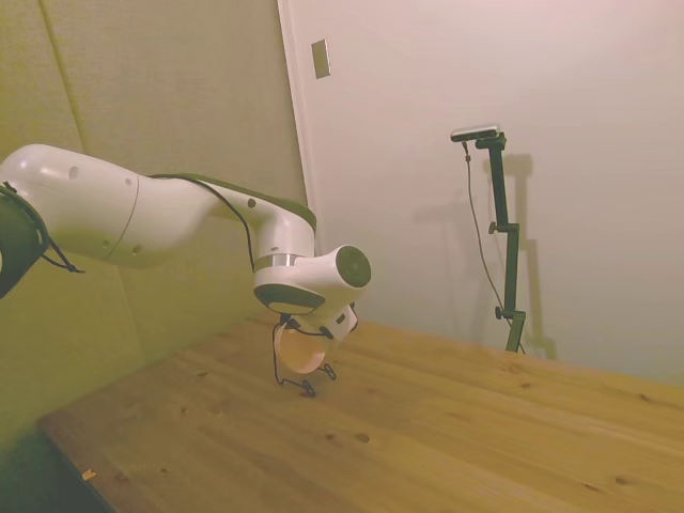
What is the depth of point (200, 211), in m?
0.523
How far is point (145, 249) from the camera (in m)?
0.464
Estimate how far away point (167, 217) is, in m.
0.473
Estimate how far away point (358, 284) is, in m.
0.629
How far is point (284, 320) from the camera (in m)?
0.879
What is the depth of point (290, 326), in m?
0.881
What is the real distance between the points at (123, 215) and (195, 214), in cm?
8.8
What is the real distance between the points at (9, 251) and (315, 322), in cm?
47.3
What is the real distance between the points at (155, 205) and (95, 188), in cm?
6.0
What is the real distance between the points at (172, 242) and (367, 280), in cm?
28.9
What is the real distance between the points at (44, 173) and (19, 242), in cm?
8.2
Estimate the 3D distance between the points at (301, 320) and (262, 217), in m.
0.253
